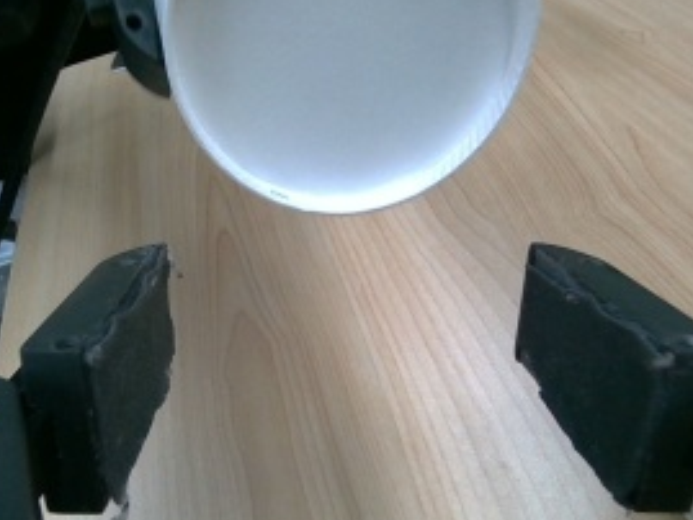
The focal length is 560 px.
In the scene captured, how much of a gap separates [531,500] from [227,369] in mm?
130

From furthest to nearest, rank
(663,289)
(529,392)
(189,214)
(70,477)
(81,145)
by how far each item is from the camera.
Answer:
(81,145) > (189,214) > (663,289) > (529,392) > (70,477)

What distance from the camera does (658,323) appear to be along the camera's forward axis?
76mm

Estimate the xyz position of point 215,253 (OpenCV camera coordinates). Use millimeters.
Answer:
(-70, -3, 294)

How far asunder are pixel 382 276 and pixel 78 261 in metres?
0.17

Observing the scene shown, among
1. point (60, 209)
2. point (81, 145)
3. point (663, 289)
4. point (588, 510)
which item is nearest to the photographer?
point (588, 510)

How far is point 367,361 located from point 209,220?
130 mm

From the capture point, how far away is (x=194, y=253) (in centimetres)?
29.6

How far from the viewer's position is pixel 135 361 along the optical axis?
0.258ft

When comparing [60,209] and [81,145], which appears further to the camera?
[81,145]

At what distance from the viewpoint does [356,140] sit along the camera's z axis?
0.11 metres

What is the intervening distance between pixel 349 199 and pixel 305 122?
0.02m

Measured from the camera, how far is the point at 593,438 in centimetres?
8.4

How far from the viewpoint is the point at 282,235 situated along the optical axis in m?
0.30

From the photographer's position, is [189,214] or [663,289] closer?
[663,289]

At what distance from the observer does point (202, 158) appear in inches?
13.83

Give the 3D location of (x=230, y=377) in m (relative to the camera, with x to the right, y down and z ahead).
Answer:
(-0.051, 0.052, 0.243)

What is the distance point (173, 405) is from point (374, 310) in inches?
3.86

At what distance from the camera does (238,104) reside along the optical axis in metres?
0.10

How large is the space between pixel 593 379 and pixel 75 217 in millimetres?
323

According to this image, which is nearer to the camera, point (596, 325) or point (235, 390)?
point (596, 325)

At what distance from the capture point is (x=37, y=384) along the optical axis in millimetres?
65

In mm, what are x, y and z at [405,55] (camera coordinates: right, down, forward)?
(11, -37, 103)
